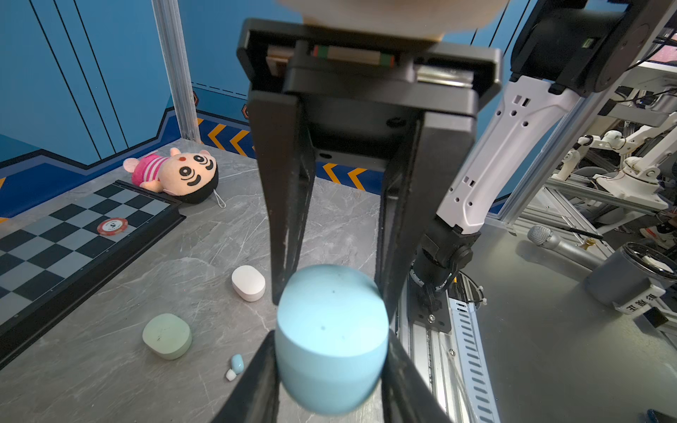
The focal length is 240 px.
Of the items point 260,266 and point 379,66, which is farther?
point 260,266

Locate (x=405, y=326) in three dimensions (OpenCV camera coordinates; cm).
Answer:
(12.5, 18.4, 39.0)

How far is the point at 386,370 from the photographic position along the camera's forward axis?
0.080 m

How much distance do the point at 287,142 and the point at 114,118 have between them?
75.0 centimetres

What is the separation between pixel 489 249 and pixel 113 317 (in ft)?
2.406

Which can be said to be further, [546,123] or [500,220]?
[500,220]

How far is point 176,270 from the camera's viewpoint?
40.2 centimetres

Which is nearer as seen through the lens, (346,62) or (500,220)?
(346,62)

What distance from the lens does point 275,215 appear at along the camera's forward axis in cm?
9.3

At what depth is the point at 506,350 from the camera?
387 millimetres

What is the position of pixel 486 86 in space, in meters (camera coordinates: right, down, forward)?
(0.058, -0.041, 0.087)

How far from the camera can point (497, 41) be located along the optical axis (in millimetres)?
493

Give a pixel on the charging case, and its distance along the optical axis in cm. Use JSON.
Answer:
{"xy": [330, 344], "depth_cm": 7.2}

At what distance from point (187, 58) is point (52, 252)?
1.910 ft

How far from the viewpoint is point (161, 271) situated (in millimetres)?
399

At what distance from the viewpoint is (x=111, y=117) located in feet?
1.916

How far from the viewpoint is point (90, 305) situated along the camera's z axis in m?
0.341

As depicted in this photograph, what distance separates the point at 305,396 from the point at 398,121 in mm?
93
